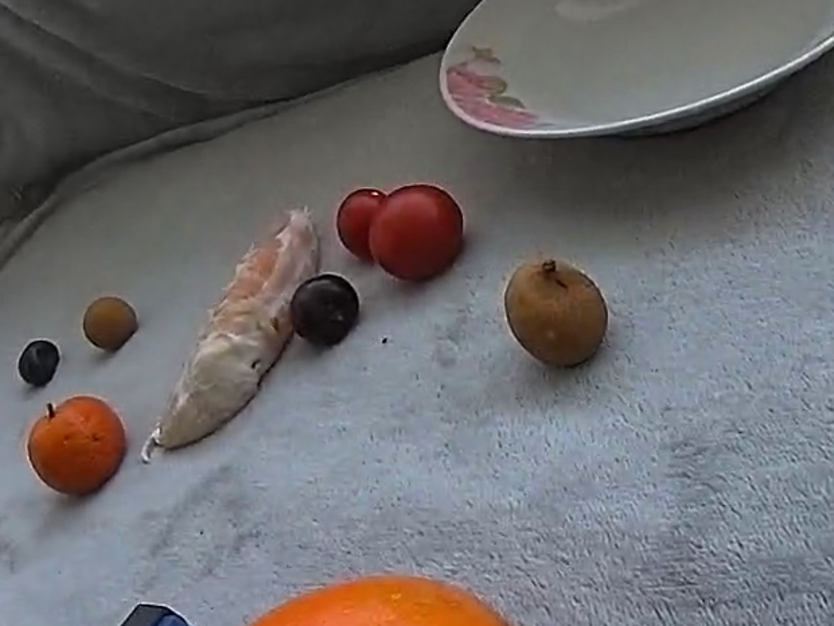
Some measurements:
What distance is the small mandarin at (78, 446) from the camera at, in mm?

Roughly 286 millimetres.

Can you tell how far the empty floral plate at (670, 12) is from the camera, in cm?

I'd say 31.1 centimetres.

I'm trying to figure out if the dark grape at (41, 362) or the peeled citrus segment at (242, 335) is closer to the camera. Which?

The closer one is the peeled citrus segment.

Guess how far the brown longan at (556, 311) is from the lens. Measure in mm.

Close to 216 millimetres.

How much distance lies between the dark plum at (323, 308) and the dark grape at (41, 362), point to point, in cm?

Just about 20.6 centimetres.

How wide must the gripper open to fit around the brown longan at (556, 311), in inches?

That'd be about 1.2 inches.

